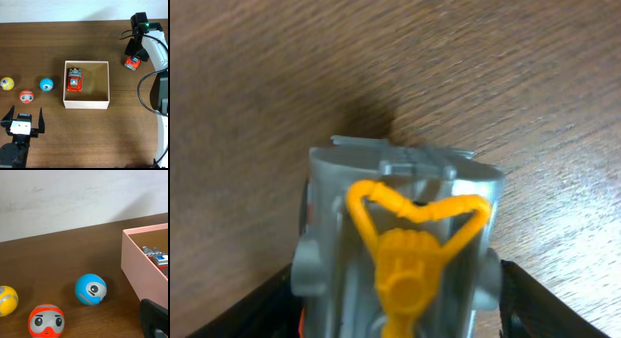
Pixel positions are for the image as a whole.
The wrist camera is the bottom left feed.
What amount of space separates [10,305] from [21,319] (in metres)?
0.04

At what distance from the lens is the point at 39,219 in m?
0.57

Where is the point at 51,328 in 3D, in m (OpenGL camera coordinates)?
(-0.047, -0.107, -0.214)

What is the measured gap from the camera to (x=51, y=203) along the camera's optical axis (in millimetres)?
549

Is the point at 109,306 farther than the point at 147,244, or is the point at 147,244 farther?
the point at 147,244

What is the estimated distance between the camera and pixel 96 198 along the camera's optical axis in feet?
1.87

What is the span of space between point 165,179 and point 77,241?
1.314ft

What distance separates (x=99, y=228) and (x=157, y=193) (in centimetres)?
26.1

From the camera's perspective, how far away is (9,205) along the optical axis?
0.52m

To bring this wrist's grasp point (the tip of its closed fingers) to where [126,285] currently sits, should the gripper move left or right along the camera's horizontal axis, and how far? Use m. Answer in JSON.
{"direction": "right", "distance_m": 0.101}

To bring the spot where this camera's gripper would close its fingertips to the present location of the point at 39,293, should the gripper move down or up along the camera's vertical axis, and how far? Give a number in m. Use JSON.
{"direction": "down", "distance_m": 0.056}

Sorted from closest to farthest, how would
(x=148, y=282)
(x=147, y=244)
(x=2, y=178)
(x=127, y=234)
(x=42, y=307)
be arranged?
(x=42, y=307)
(x=148, y=282)
(x=127, y=234)
(x=147, y=244)
(x=2, y=178)

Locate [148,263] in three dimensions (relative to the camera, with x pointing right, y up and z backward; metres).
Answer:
(0.100, -0.015, -0.247)

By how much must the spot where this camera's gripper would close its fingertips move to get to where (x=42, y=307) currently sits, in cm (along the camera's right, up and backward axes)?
(-5.4, -5.0, -13.4)

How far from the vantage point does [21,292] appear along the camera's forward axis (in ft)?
1.13

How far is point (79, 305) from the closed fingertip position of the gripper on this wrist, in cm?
21.7

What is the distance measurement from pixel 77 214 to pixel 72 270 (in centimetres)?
27.4

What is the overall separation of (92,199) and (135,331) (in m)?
0.46

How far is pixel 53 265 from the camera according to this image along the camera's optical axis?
420 millimetres

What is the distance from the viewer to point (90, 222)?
614 mm

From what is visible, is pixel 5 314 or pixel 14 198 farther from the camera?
pixel 14 198

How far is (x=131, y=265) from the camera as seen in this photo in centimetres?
31.5

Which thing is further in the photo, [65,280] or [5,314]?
[65,280]

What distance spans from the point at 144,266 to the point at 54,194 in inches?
16.39

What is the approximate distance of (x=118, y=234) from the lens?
539mm

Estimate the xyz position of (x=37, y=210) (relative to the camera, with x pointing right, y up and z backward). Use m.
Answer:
(-0.176, 0.162, -0.552)

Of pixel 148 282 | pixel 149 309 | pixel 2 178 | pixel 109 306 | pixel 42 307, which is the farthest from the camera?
pixel 2 178
